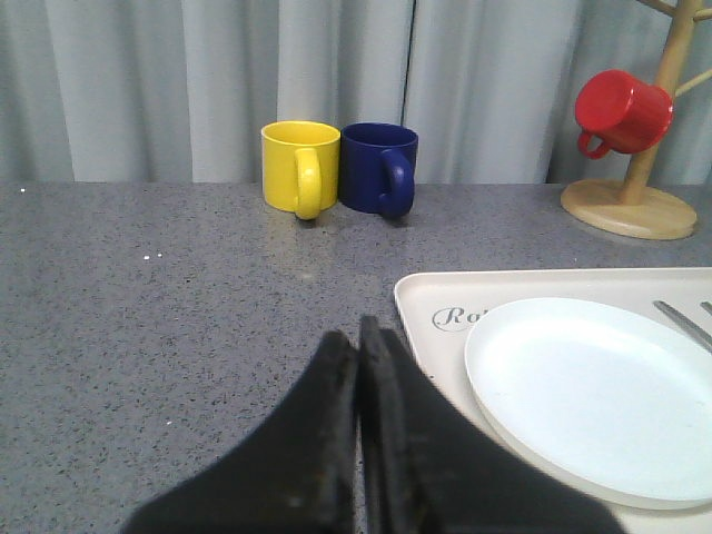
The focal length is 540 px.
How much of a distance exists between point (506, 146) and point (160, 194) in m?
0.432

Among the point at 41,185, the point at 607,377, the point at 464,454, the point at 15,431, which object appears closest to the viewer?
the point at 464,454

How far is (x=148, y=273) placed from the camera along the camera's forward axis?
48.8 centimetres

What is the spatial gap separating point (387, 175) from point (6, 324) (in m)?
0.366

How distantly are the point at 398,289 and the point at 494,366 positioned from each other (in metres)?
0.109

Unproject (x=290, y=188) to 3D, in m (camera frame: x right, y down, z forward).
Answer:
(-0.073, -0.059, 0.599)

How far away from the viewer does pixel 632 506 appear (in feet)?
0.985

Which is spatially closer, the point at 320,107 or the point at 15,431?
the point at 15,431

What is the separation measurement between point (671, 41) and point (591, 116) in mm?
112

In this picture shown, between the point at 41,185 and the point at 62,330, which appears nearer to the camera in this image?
the point at 62,330

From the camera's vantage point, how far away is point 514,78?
661 millimetres

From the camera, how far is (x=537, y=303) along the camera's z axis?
44.3 cm

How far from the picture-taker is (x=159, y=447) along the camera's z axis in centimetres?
32.1

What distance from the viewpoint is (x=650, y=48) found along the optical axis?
0.661m

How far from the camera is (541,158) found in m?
0.714

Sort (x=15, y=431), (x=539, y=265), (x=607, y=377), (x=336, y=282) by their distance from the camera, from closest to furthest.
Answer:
1. (x=15, y=431)
2. (x=607, y=377)
3. (x=336, y=282)
4. (x=539, y=265)

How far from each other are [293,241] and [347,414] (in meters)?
0.470

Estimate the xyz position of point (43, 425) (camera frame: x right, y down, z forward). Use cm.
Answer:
(-18.9, 11.0, 33.1)

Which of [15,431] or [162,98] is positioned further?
[162,98]

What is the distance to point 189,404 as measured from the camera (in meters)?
0.352

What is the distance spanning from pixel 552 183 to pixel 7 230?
25.69 inches

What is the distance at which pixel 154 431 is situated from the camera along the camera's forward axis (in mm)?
332

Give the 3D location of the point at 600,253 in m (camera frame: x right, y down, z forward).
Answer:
(0.251, 0.011, 0.566)
